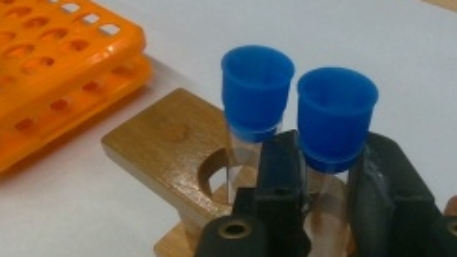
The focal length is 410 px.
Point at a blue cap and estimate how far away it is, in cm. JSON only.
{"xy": [338, 92], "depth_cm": 7.8}
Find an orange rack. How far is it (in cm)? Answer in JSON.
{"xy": [36, 57], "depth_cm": 23.0}
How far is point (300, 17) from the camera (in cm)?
34.7
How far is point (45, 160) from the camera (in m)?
0.240
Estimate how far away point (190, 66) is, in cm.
30.2
